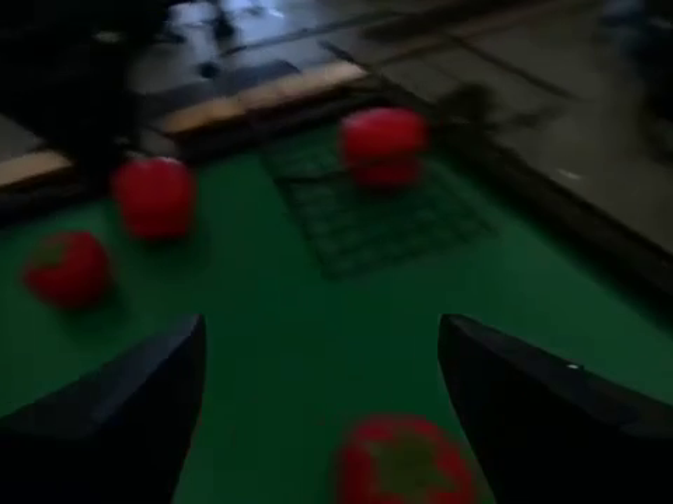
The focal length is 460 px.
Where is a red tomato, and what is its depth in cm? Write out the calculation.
Position in the image: (403, 468)
Edge pixels: (342, 459), (461, 459)
Span in pixels = 461 − 342 = 119 px
True span ≈ 5.8 cm
Distance = focal length × true span ÷ span in pixels = 460 × 5.8 ÷ 119 = 22.4 cm
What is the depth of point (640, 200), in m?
1.680
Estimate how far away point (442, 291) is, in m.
0.370
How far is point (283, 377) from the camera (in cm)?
33.3
